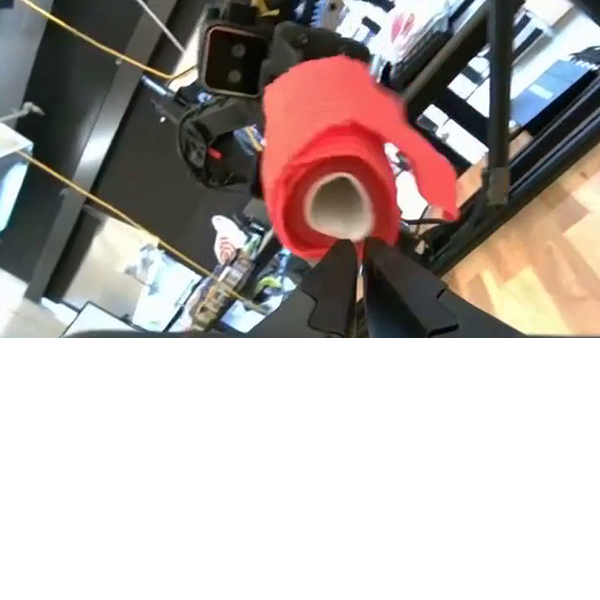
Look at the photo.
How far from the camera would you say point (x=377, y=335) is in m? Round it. roughly 0.08 m
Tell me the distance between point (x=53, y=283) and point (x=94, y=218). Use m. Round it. roughly 1.12 m
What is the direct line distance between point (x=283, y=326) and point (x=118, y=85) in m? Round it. roughly 3.82 m
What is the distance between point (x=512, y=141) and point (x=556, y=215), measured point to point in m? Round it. roughly 0.16 m
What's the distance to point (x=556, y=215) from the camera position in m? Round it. roughly 0.40 m
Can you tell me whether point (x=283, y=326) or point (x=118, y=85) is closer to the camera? point (x=283, y=326)
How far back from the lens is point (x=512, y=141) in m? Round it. roughly 0.54 m
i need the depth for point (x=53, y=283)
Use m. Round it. roughly 4.44 m
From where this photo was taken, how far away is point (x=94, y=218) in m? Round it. roughly 4.06 m
